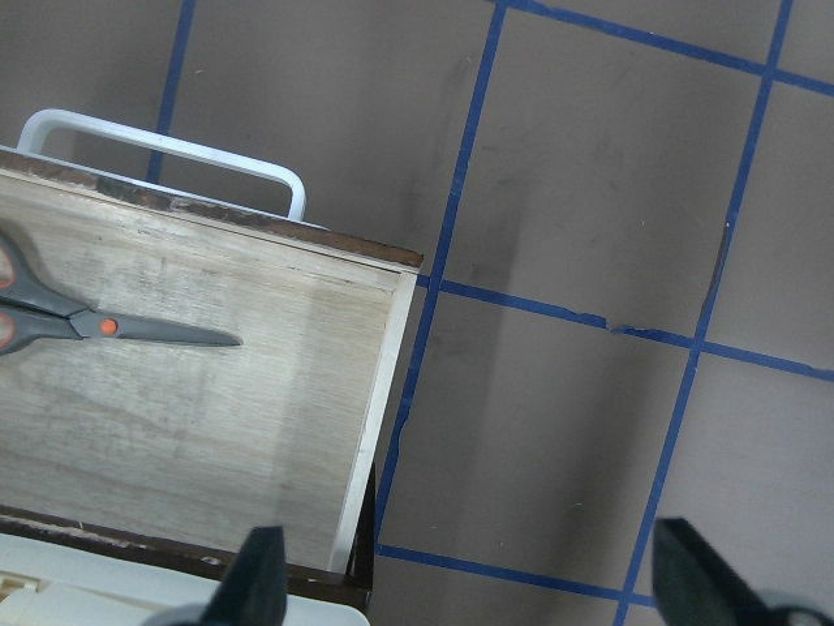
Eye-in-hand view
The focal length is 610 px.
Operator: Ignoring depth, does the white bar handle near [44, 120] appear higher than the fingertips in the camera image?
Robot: Yes.
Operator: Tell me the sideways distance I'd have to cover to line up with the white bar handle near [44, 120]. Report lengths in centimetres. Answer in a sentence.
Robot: Lining my fingers up with the white bar handle near [44, 120] takes a sideways move of 23.0 centimetres left.
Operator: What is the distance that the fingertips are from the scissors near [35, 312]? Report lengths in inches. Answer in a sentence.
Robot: The scissors near [35, 312] lies roughly 13.0 inches from the fingertips.
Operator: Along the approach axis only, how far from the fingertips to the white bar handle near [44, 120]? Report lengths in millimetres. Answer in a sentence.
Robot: Ignoring sideways offset, the white bar handle near [44, 120] is ahead of the fingertips along the gripper's axis by 202 millimetres.
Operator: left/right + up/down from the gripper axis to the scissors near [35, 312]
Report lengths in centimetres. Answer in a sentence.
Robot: To line the gripper up with the scissors near [35, 312] in its own frame, it should move 25.0 centimetres left and 3.7 centimetres up.
